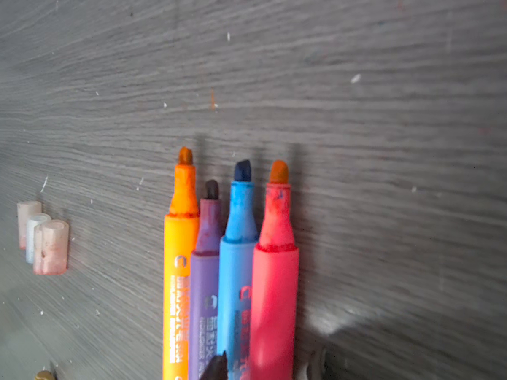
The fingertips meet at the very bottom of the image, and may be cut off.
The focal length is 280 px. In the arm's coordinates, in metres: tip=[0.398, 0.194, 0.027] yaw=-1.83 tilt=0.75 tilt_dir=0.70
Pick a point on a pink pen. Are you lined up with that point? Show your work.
Pink pen: at (273, 293)
Where the gripper would land if lowered straight down: (268, 368)
Gap right in the picture ≈ 0.004 m
Gap up in the picture ≈ 0.025 m
Picture right, in the arm's axes = (cos(yaw), sin(yaw)) = (cos(-1.83), sin(-1.83)) = (-0.256, -0.967)
Picture up, in the arm's axes = (-sin(yaw), cos(yaw)) = (0.967, -0.256)
Move = gap right · picture right + gap up · picture up = 0.004 · (-0.256, -0.967) + 0.025 · (0.967, -0.256) = (0.023, -0.010) m
Goal = tip + move = (0.398, 0.194) + (0.023, -0.010) = (0.421, 0.184) m
Distance to move = √(0.023² + (-0.010)²) = 0.025 m
Lined up (within 0.02 m)? 0.025 ≥ 0.02, so no
